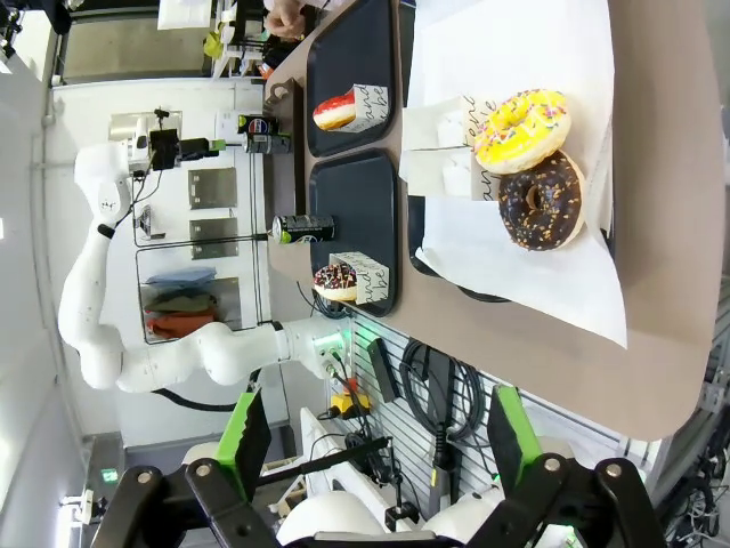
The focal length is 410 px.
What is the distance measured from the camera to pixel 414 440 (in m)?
0.903

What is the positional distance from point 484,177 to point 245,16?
3.529 m

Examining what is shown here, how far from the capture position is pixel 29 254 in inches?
125.23

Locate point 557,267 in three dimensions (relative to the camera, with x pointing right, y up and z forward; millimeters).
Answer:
(168, 13, 336)

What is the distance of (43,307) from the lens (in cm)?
347.4

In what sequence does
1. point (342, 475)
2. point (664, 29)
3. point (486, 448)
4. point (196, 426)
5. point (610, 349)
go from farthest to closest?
1. point (196, 426)
2. point (342, 475)
3. point (486, 448)
4. point (610, 349)
5. point (664, 29)

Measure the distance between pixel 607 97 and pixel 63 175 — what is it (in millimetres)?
4844

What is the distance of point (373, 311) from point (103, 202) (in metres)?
0.593

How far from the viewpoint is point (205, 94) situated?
4.003 metres

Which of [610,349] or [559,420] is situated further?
[559,420]

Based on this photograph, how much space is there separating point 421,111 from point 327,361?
2.815 feet

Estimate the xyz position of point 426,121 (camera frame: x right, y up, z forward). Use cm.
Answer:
(6.8, 18.2, 44.2)

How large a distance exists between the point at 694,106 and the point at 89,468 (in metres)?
5.443

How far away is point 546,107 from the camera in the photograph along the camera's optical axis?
0.946ft

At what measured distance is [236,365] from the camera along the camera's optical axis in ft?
3.339

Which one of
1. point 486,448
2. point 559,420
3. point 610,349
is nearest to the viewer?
point 610,349

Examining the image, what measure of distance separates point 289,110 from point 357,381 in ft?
2.408

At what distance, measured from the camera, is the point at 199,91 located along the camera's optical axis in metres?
3.968

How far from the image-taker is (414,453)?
91.1cm

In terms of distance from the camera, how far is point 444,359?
76.0 cm

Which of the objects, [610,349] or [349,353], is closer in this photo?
[610,349]

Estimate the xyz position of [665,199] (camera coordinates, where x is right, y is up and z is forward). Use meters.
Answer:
(0.230, 0.063, 0.254)
